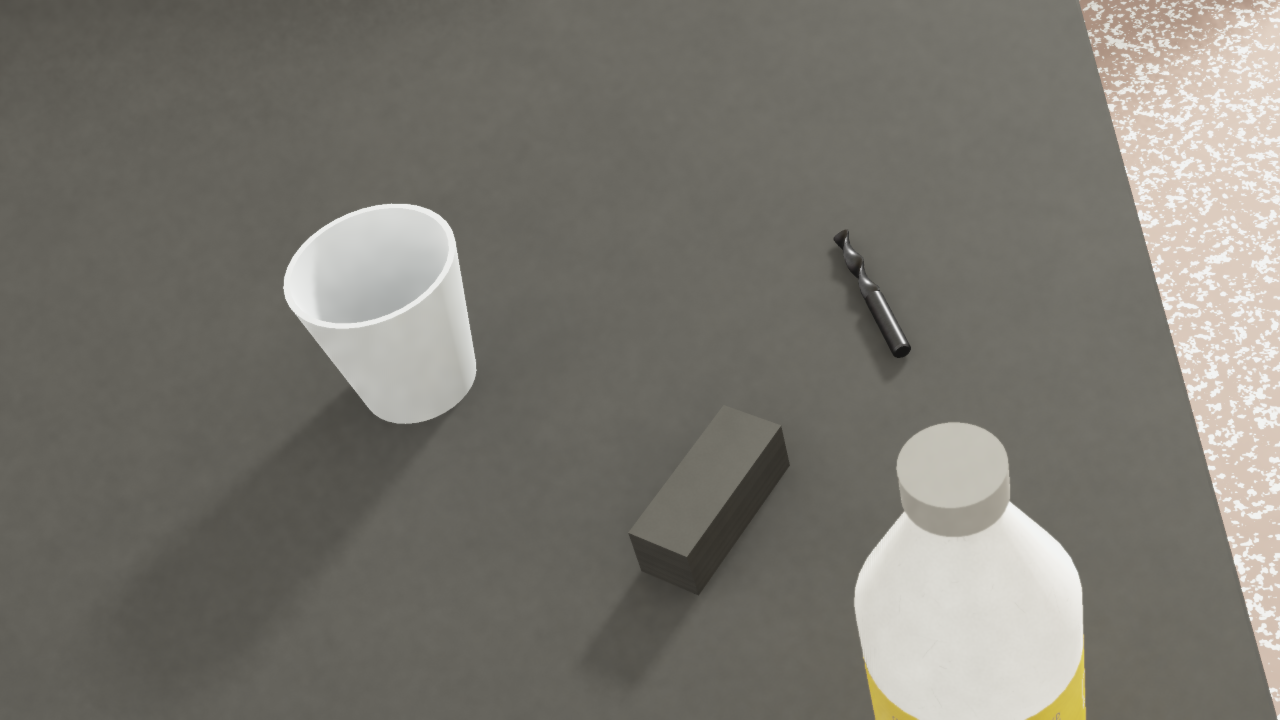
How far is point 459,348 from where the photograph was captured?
0.786 m

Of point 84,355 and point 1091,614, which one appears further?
point 84,355

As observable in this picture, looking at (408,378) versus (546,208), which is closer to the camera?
(408,378)

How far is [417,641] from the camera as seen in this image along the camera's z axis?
71.3 cm

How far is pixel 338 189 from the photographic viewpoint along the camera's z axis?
939 millimetres

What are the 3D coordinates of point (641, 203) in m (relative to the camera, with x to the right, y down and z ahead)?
(0.001, -0.082, 0.878)

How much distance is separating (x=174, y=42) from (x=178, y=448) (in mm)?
364

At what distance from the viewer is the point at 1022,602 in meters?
0.474

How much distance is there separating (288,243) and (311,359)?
0.315 feet

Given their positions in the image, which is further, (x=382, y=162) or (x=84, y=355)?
(x=382, y=162)

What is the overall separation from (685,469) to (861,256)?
0.532 feet

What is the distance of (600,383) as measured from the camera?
0.795 m

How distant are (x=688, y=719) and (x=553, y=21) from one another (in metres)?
0.495

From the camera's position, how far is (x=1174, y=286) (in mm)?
1902

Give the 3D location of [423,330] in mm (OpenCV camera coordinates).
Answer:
(-97, -13, 754)

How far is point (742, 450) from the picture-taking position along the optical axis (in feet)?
2.339

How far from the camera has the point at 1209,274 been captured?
1903 millimetres
